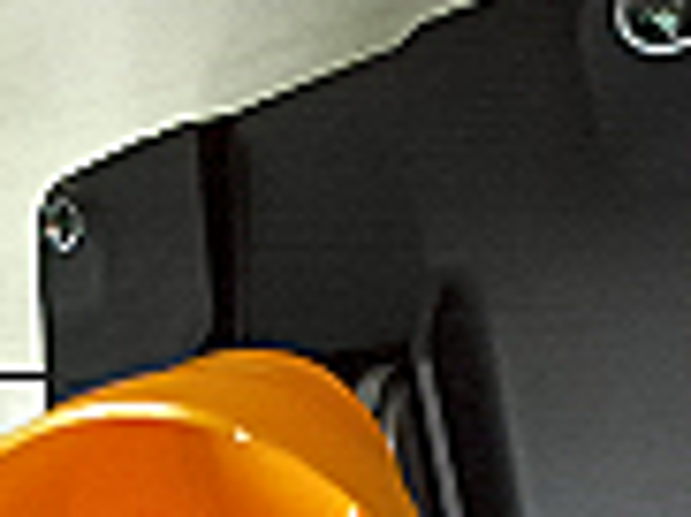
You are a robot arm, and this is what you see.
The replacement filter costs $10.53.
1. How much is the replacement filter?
The replacement filter costs $10.53.
2. the orange-yellow round vessel located at column 163, row 505 vs point column 474, row 315, which is further away
point column 474, row 315
3. Which of point column 672, row 155 and point column 261, row 64 is the camera farther from?
point column 261, row 64
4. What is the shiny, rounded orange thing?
It looks like the rim of a cup or bowl, only partly in view.
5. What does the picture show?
A blurry close-up of a dark panel with screw-like fittings, with a glossy orange rounded object in front of it and a pale background behind.
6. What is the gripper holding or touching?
Can't tell for sure from this view.
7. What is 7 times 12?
84
